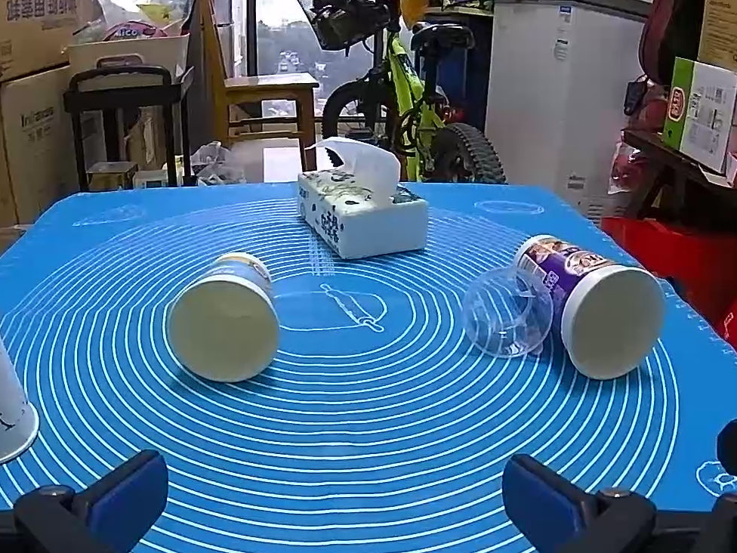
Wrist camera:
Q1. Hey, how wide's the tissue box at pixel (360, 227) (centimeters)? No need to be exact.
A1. 7 centimeters

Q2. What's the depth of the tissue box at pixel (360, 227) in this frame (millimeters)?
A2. 496 millimeters

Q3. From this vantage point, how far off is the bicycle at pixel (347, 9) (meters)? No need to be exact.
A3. 1.39 meters

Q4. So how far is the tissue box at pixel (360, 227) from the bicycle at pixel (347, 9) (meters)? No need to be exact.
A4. 1.19 meters

